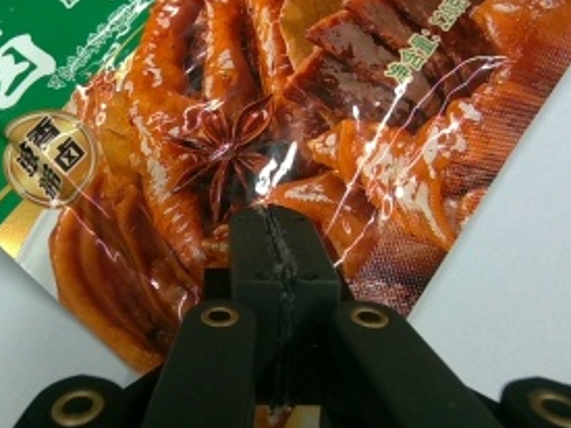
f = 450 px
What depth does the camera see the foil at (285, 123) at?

12.0 cm

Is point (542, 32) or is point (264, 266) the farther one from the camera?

point (542, 32)

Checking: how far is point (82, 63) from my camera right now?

11.8 cm

